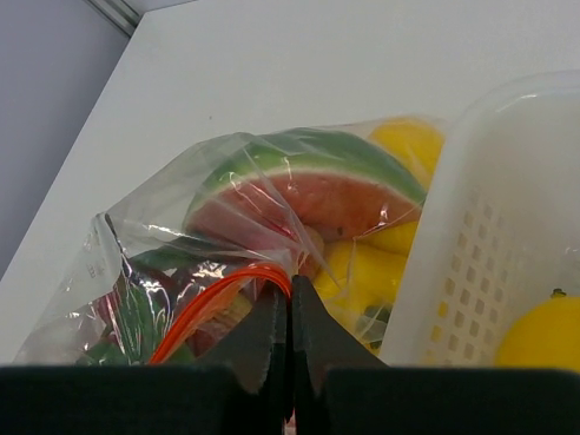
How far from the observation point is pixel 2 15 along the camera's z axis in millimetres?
602

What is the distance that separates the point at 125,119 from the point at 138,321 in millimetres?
476

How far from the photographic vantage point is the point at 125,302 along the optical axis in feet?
0.59

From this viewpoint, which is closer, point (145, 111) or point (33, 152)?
point (145, 111)

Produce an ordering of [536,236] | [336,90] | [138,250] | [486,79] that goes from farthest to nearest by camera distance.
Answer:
1. [336,90]
2. [486,79]
3. [536,236]
4. [138,250]

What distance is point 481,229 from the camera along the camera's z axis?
202mm

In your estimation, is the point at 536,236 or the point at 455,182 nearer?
the point at 455,182

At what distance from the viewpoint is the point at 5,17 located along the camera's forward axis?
0.60 metres

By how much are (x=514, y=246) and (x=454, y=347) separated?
2.41 inches

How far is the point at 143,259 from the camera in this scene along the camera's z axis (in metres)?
0.18

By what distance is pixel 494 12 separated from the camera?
1.144 feet

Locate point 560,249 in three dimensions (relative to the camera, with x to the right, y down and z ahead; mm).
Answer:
(142, 17, 239)

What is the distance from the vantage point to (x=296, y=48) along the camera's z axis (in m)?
0.46

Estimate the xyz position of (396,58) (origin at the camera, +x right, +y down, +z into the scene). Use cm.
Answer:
(8.9, -13.2, 38.4)

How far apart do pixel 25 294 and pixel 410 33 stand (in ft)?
1.68

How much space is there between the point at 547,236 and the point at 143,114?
485 mm

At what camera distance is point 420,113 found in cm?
34.8
